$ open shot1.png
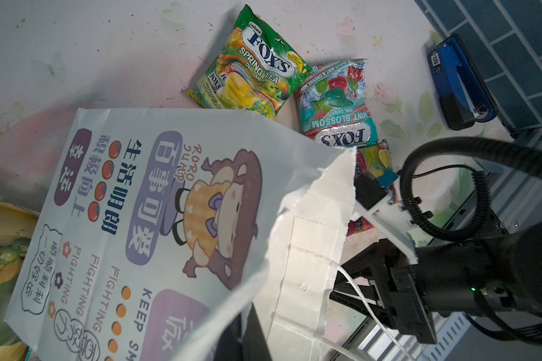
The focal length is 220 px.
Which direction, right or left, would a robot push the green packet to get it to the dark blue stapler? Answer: right
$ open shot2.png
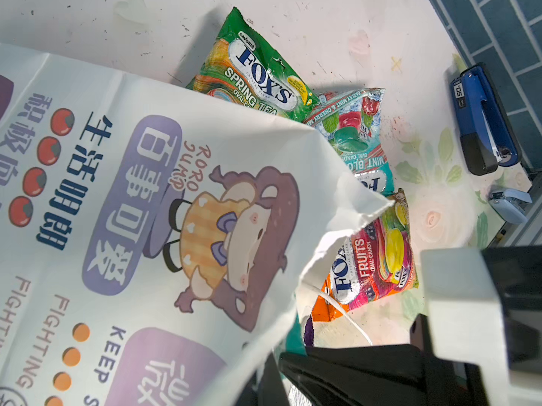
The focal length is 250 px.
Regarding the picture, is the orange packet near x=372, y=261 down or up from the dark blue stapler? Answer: down
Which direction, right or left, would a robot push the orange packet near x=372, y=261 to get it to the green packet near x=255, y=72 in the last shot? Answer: left
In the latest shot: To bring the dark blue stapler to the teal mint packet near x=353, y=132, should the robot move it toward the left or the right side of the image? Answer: left
